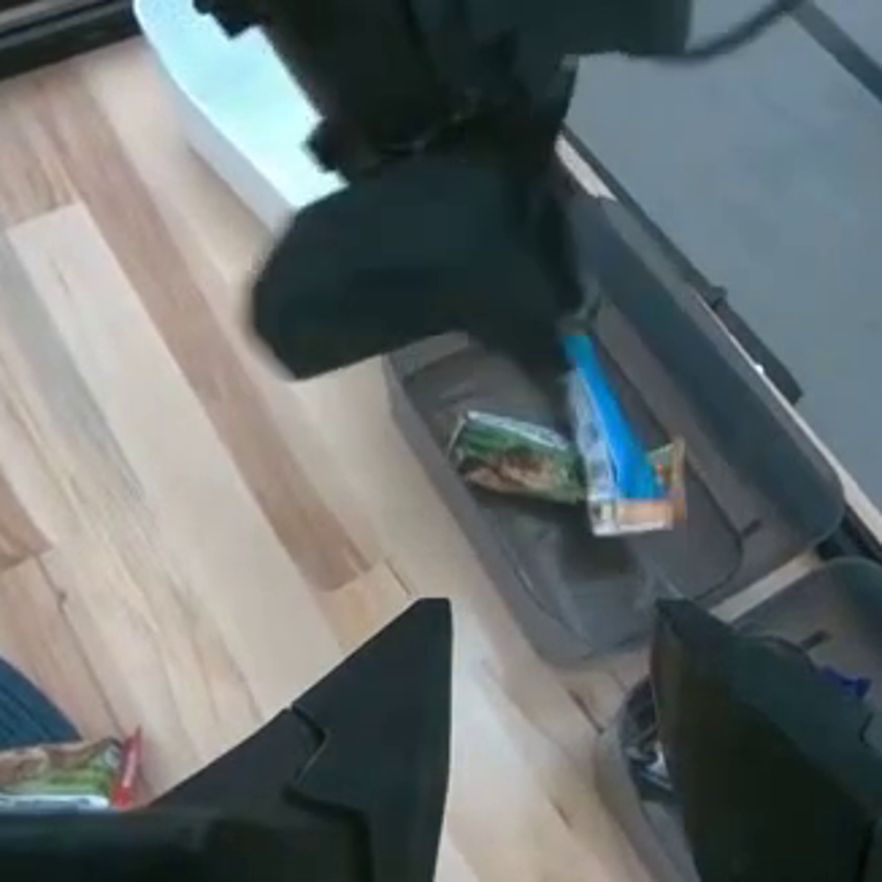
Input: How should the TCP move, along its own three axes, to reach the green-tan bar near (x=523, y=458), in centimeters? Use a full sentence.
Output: In the end effector's frame, the offset from the fingertips to the green-tan bar near (x=523, y=458) is 1.3cm to the right, 8.3cm down and 30.4cm forward.
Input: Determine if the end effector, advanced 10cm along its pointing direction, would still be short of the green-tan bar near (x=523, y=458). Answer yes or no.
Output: Yes
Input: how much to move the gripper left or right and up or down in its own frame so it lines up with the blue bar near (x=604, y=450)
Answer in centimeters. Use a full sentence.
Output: To line the gripper up with the blue bar near (x=604, y=450) in its own frame, it should move 5.0cm to the right and 7.5cm down.
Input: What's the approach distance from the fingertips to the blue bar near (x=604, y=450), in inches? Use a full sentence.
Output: The approach depth from the fingertips to the blue bar near (x=604, y=450) is about 11.6in.
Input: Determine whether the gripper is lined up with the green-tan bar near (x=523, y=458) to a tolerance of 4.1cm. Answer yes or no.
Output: No
